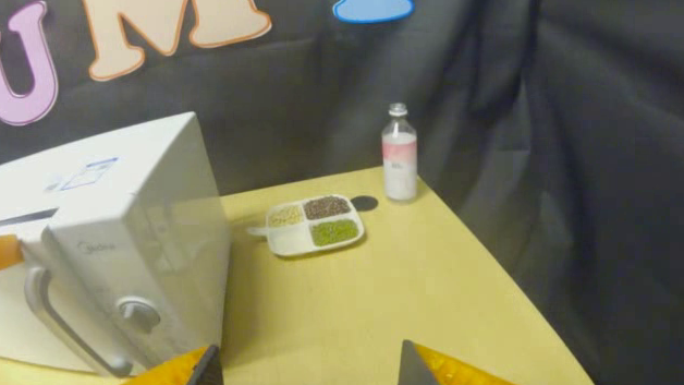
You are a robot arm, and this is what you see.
> How much is the distance from the table at 347,297 to the microwave oven at 130,177?
30 centimeters.
> What depth would a depth sensor at the camera report for the microwave oven at 130,177?
26 centimeters.
> Of the small bottle at 400,155 and the table at 347,297, which one is farther from the camera?
The small bottle.
> How much distance separates the camera from the point at 95,82?
52 centimeters.
> please estimate depth for the point at 523,372
28 centimeters.
> Tell me if the point at 552,255 is farther away than the point at 65,309.
Yes.
